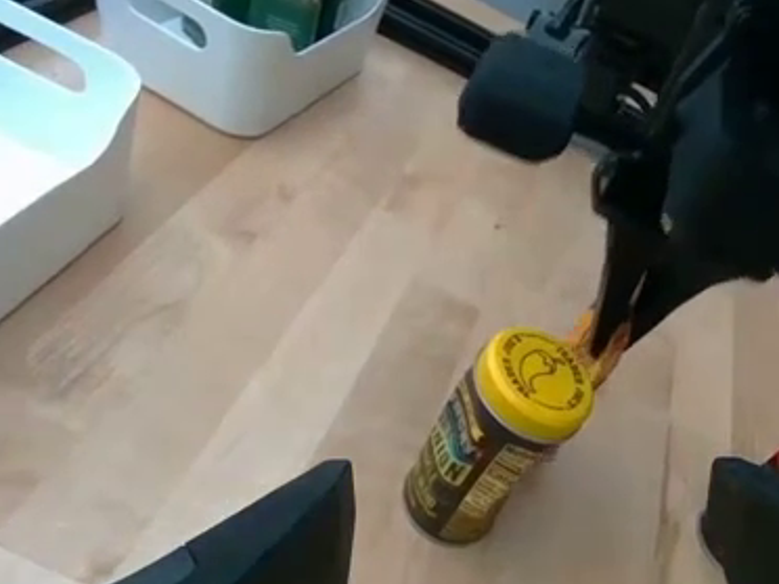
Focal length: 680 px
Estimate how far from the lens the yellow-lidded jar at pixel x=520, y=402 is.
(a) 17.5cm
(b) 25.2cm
b
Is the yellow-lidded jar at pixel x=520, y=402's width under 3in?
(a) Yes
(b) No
a
